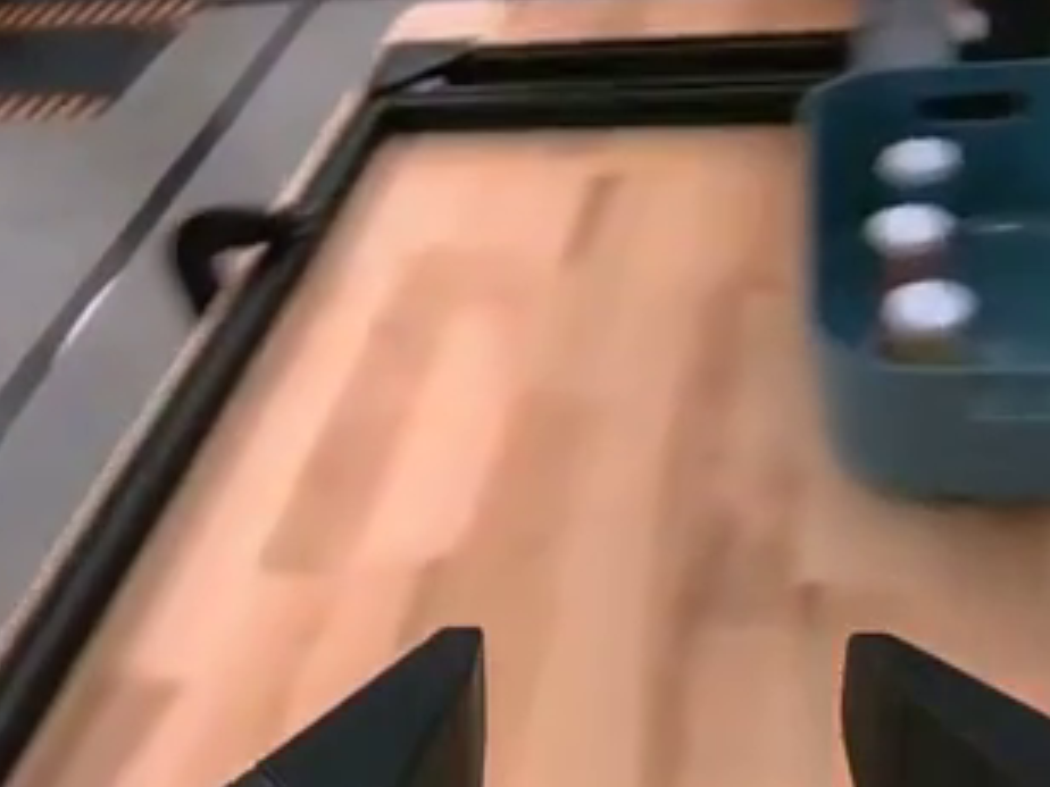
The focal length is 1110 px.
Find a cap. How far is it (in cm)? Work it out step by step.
Pixel: (905, 229)
Edges: (867, 229), (952, 229)
Size in the image = 952 - 867 = 85 px
Actual size ~ 3.4 cm
Distance = focal length * actual size / size in the image = 1110 * 3.4 / 85 = 44.4 cm
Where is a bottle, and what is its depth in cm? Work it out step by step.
Pixel: (925, 315)
Edges: (881, 321), (969, 321)
Size in the image = 969 - 881 = 88 px
Actual size ~ 3.2 cm
Distance = focal length * actual size / size in the image = 1110 * 3.2 / 88 = 40.4 cm
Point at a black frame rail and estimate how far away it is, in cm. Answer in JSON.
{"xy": [714, 80], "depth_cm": 65.9}
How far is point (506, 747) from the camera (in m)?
0.387
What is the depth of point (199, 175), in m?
2.428
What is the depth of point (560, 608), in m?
0.426
